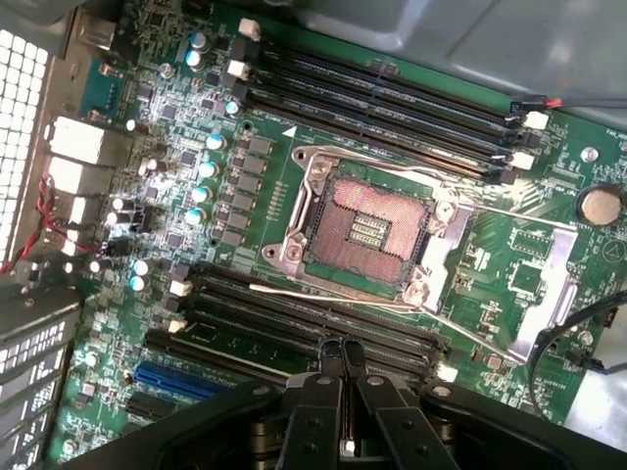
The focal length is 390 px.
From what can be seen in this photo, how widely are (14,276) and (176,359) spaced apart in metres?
0.093

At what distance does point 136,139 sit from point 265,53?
85mm

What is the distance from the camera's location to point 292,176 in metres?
0.210

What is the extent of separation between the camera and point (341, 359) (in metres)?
0.133

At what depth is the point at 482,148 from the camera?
19.9 centimetres

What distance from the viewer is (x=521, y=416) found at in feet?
0.290

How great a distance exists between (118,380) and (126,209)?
0.338 ft

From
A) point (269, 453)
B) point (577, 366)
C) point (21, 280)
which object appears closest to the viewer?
point (269, 453)

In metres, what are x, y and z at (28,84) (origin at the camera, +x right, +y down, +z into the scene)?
(-0.122, -0.067, 0.164)

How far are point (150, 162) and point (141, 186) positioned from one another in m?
0.020

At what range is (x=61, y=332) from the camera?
0.686ft

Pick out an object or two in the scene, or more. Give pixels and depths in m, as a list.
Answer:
- green motherboard (509,284): 0.211 m
- open processor socket (367,230): 0.210 m

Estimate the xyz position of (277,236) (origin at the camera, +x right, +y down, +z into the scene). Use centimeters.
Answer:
(-1.9, -0.2, 21.4)

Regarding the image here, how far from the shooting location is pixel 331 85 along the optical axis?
200mm

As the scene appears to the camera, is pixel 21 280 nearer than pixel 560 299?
No

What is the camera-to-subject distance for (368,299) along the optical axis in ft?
0.702

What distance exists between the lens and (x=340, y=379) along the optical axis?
11.1 cm

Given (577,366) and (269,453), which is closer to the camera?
(269,453)
